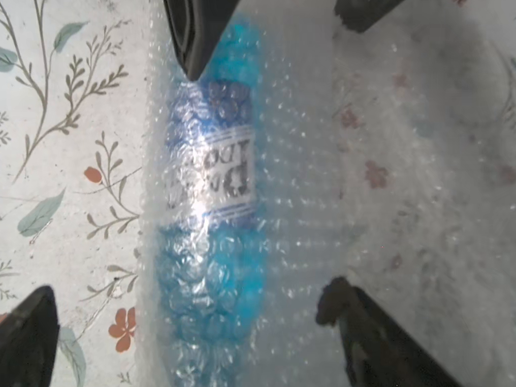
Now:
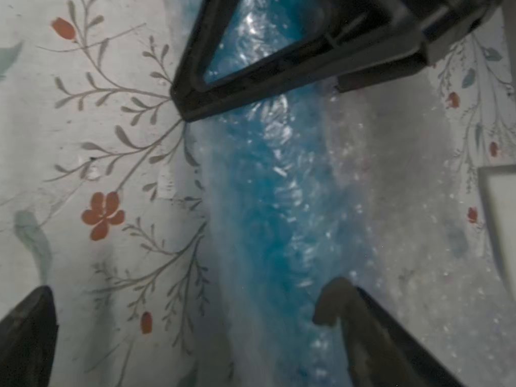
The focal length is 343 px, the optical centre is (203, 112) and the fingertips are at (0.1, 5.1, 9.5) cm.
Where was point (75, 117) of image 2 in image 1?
[102, 245]
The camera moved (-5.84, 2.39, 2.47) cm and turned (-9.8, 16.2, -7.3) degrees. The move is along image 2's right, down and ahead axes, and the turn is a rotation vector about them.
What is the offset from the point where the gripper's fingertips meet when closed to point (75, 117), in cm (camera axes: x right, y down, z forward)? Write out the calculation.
Match in image 1: (102, 245)
Lens distortion: small
With the camera's turn undone = (102, 245) rotated by (9.8, -16.2, 7.3) degrees = (-22, 173)
Parallax in x = -22 - 75 = -97 px
Pixels from centre = -22 - 203 = -225 px
Depth = (focal length * move right - pixels from centre * move ahead) / parallax = (343 * (-5.84) - (-225) * 2.47) / (-97) = (-2003.12 - (-555.75)) / (-97) = -1447.37 / (-97) = 14.9 cm
Right of the camera = (x - centre x) * depth / focal length = (75 - 203) * 14.9 / 343 = -5.6 cm
Down from the camera = (y - centre y) * depth / focal length = (117 - 112) * 14.9 / 343 = 0.2 cm
From the fingertips = (right, down, depth) - fingertips = (-5.6, 0.2, 14.9) - (0.1, 5.1, 9.5) = (-5.7, -4.9, 5.4) cm
Between the fingers? no
